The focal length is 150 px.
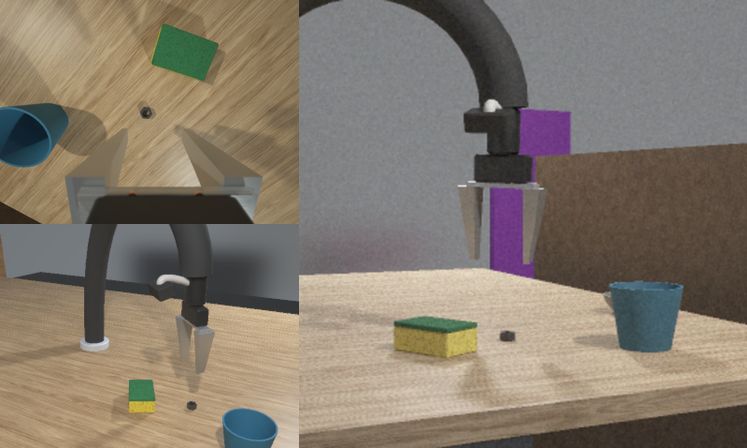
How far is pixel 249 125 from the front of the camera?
0.29 meters

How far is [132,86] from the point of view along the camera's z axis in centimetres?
25.3

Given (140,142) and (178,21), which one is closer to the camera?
(178,21)

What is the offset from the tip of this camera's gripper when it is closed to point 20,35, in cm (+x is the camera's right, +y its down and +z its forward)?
(-20.4, -14.5, 4.9)

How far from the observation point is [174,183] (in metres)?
0.32

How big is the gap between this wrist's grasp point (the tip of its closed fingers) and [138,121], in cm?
10.4

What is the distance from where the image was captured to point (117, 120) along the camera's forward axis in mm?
270

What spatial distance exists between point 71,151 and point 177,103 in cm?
22.4

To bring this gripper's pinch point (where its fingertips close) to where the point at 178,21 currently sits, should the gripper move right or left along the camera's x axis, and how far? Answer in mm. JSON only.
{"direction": "right", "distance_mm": 38}

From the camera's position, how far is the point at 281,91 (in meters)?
0.27

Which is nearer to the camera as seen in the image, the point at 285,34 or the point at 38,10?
the point at 38,10

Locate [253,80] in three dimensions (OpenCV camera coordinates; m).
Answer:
(0.187, -0.056, 0.259)

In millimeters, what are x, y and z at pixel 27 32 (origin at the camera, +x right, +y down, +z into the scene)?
(-187, -121, 221)

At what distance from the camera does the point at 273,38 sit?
0.24m

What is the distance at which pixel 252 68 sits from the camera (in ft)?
0.83

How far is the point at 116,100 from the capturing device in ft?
0.85

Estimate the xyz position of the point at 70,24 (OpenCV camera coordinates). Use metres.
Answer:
(-0.120, -0.133, 0.221)

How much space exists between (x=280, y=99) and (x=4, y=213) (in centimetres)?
74.3

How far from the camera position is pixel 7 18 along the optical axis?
0.21 m

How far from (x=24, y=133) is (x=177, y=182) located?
0.30 metres

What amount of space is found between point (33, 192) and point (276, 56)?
1.771 feet

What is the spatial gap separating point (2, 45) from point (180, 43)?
27.1cm

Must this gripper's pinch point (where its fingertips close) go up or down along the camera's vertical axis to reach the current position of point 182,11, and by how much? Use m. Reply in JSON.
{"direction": "up", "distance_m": 0.181}

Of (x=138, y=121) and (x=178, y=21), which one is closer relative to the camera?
(x=178, y=21)

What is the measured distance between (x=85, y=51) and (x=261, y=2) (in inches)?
11.18
